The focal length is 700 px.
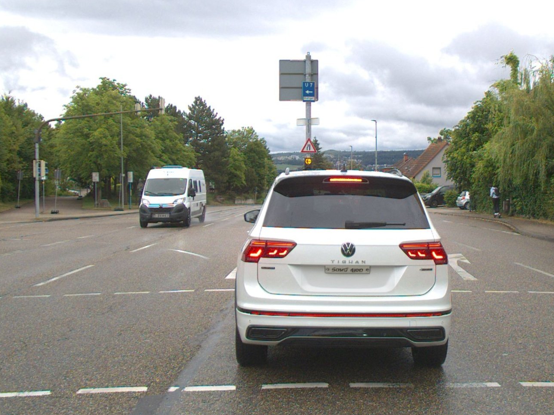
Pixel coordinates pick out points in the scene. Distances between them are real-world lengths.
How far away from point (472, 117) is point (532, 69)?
13992 millimetres

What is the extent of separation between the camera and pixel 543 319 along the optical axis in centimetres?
814

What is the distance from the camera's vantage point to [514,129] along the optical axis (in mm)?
32478

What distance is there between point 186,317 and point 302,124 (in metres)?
27.7

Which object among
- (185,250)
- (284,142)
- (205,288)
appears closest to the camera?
(205,288)

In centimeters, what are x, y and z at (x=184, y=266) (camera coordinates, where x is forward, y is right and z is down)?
(1406, -183, 111)

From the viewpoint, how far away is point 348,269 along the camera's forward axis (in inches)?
210

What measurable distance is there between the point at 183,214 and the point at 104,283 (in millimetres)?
17979

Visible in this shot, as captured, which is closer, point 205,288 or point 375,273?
point 375,273

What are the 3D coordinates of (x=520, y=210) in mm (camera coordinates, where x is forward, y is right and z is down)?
(38253, 13725, 148)

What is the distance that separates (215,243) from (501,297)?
11.4m

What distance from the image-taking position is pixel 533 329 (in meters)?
7.52

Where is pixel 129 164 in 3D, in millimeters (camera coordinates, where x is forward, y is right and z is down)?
(68005, -14038, -3897)

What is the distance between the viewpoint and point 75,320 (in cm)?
851

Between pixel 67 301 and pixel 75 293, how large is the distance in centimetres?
73

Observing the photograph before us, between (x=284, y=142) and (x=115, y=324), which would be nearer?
(x=115, y=324)

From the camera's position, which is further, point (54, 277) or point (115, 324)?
point (54, 277)

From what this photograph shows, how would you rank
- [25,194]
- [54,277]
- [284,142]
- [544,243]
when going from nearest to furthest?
[54,277] < [544,243] < [284,142] < [25,194]

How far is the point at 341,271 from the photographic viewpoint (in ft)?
17.4

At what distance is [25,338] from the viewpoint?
7.60m

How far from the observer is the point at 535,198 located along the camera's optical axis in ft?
117

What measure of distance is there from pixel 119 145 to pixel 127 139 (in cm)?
88

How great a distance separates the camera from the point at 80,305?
982 cm
